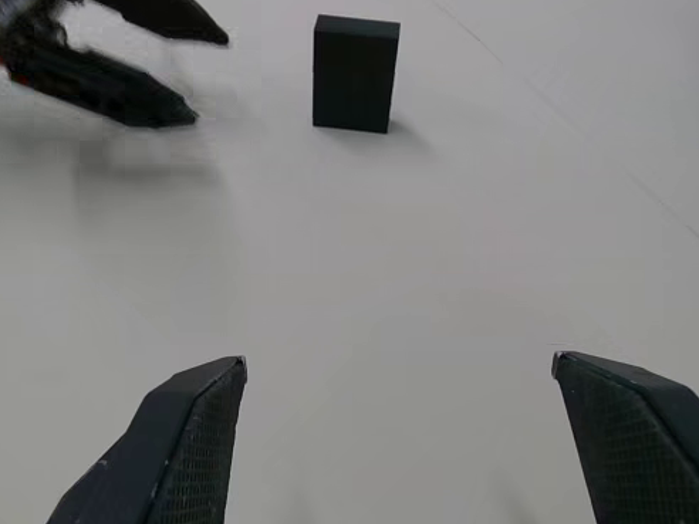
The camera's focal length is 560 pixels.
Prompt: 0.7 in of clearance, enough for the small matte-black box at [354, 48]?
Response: no

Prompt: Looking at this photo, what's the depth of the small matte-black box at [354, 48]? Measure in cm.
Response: 26.9

